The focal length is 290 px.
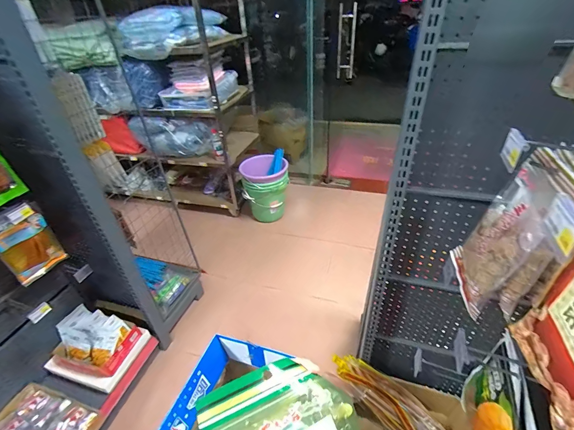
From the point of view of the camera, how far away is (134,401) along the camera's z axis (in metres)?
1.430

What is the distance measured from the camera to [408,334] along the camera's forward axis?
984 millimetres

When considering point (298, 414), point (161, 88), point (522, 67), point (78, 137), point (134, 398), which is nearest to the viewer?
point (298, 414)

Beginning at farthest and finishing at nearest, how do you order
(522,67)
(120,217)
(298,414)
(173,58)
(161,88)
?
(161,88), (173,58), (120,217), (522,67), (298,414)

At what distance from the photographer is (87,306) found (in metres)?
1.351

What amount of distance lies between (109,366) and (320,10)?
2394mm

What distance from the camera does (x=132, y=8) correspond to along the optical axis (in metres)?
2.077

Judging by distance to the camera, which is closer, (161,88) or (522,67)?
(522,67)

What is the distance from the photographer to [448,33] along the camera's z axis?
518 mm

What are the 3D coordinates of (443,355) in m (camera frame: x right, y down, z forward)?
(0.518, 0.465, 0.970)

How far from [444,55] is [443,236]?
1.383 feet

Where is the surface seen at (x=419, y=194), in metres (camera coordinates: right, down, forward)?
(0.319, -0.050, 0.708)

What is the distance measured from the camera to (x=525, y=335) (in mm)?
444

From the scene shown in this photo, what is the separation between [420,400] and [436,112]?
961 millimetres

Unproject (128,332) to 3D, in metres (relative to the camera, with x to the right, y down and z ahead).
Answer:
(-0.719, 0.535, 1.330)

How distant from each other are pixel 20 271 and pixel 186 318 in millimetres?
796

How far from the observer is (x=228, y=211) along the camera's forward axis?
7.636ft

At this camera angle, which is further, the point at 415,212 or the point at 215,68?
the point at 215,68

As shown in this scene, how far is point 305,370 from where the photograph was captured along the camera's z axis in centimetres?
33.6

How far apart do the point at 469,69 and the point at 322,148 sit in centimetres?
198.8

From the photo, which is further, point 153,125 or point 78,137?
point 153,125

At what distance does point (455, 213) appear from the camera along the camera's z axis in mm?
709

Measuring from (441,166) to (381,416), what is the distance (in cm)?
87.0
